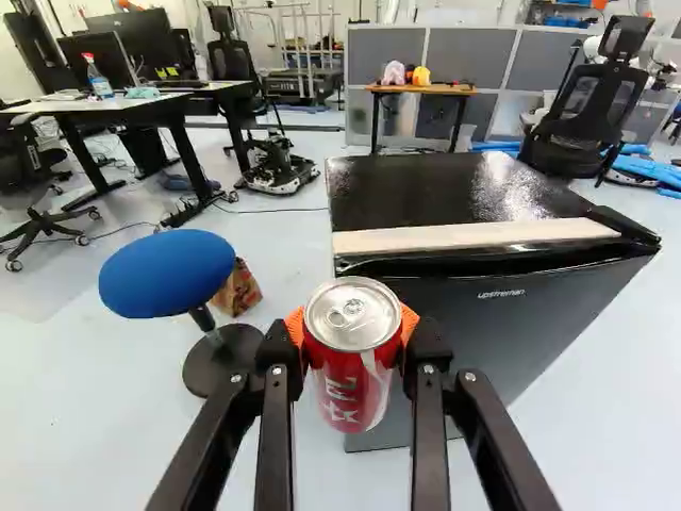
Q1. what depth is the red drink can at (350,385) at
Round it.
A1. approx. 14 cm

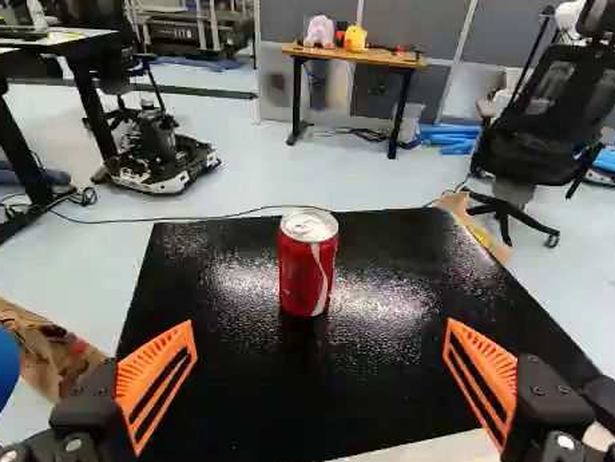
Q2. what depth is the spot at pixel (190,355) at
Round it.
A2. approx. 17 cm

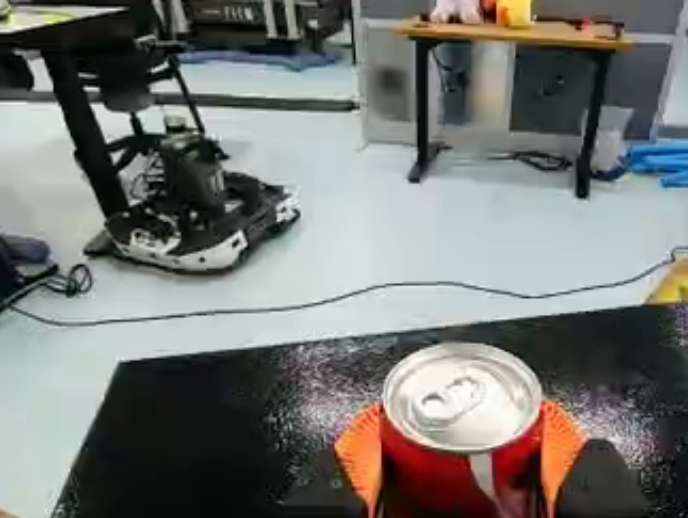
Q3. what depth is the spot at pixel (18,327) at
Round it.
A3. approx. 184 cm

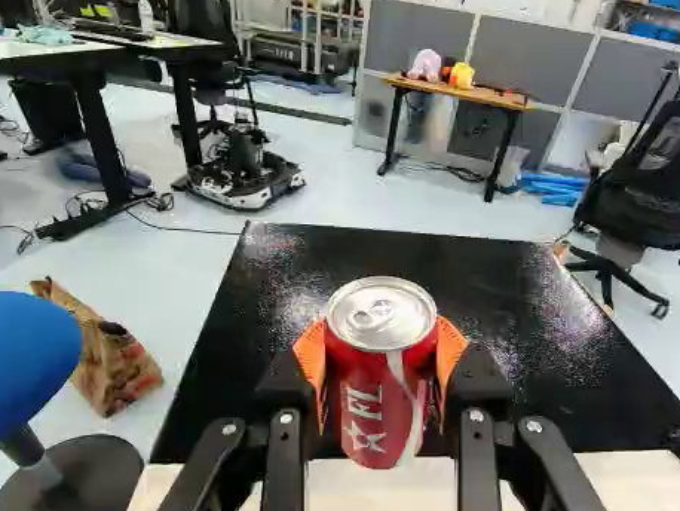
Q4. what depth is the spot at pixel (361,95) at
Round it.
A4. approx. 320 cm

